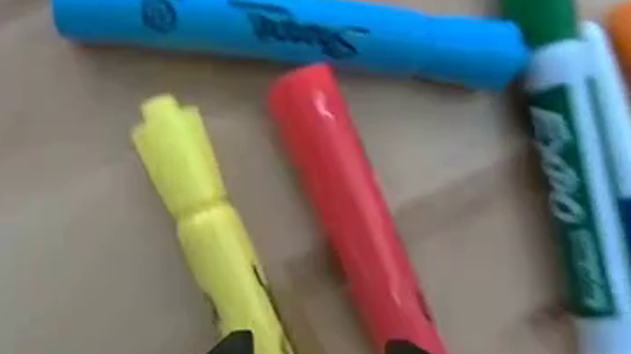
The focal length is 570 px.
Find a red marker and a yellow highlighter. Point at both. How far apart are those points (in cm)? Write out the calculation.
Red marker: pixel (305, 99), depth: about 14.2 cm
Yellow highlighter: pixel (172, 141), depth: about 13.8 cm
Difference across the image: about 3.4 cm
Depth difference = 14.2 - 13.8 = 0.4 cm
Straight-line distance = sqrt(difference across the image^2 + depth difference^2) = sqrt(3.4^2 + 0.4^2) = 3.4 cm
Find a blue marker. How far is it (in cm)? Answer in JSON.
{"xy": [118, 4], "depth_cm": 13.3}
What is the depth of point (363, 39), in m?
0.141
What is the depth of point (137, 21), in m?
0.135
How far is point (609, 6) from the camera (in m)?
0.166
